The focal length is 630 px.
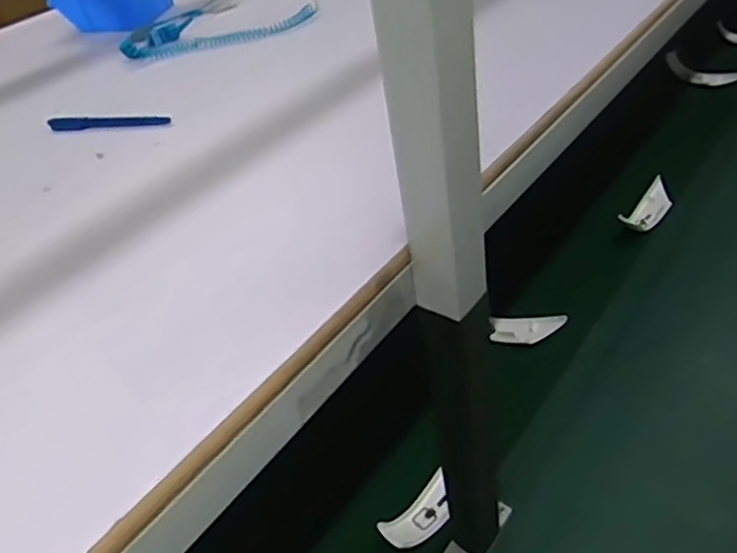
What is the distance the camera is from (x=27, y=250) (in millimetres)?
549

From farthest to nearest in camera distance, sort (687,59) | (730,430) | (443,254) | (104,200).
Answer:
(687,59)
(730,430)
(104,200)
(443,254)

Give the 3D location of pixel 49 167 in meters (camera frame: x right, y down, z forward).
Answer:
(-0.311, -0.108, 0.645)

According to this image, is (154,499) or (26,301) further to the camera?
(26,301)

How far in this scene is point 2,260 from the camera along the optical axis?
54.3 centimetres

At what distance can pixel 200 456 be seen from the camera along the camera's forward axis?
0.353m

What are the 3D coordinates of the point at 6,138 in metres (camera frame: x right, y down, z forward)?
(-0.381, -0.146, 0.700)

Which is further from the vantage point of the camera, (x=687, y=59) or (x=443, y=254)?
(x=687, y=59)

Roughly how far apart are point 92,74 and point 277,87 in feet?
0.958

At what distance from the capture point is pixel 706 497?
0.962 m

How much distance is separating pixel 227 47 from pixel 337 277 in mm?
480

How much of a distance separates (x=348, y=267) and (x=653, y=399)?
0.688 m

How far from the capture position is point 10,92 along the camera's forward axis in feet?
2.653

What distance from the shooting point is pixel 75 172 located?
2.076 ft

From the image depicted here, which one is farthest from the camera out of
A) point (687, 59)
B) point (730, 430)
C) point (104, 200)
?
point (687, 59)

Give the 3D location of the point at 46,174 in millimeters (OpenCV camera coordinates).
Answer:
(-310, -99, 637)

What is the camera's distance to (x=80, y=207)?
586 mm

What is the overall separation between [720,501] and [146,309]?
913 millimetres

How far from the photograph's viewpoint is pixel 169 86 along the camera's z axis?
0.749m

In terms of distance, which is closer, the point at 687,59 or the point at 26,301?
the point at 26,301

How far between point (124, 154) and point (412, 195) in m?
0.366

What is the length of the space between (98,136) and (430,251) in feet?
1.410

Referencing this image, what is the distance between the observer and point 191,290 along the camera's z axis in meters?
0.516
